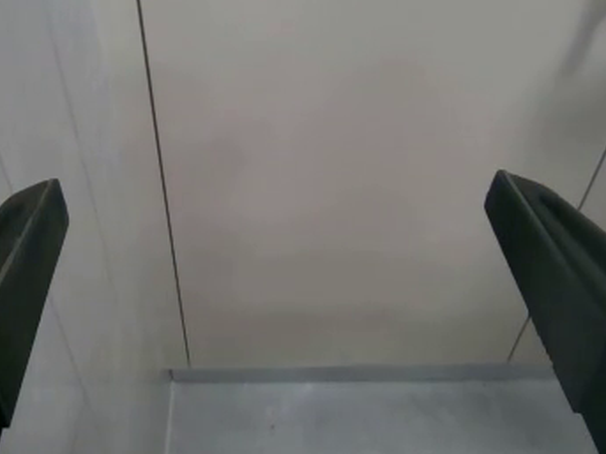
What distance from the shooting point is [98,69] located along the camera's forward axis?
390 millimetres

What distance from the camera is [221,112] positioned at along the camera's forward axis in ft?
1.458

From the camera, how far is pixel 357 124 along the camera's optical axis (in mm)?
473

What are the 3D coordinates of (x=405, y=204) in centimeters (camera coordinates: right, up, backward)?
(9.1, 2.1, -54.0)

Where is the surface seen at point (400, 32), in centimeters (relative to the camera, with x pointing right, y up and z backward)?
(6.8, 13.9, -41.9)

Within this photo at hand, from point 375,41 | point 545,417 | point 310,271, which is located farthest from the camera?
point 545,417

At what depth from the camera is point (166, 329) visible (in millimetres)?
628

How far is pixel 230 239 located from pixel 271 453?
325 mm

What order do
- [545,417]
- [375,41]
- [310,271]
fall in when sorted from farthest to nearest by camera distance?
[545,417]
[310,271]
[375,41]

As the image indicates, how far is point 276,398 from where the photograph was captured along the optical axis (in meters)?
0.765

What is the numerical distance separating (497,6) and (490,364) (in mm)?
468

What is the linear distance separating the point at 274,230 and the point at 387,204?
0.107 metres

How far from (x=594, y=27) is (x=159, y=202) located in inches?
14.36

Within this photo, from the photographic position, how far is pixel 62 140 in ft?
1.032

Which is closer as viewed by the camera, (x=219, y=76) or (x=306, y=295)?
(x=219, y=76)

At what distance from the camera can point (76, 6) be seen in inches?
13.64

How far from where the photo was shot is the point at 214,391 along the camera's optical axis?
75.9 centimetres

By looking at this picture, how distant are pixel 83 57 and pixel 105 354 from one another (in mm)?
211

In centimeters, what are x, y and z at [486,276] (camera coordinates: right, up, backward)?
(18.8, -5.1, -62.3)

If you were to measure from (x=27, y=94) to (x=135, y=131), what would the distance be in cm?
18.6

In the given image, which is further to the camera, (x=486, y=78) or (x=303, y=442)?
(x=303, y=442)

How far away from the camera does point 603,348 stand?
95 millimetres

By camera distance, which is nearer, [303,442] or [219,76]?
[219,76]
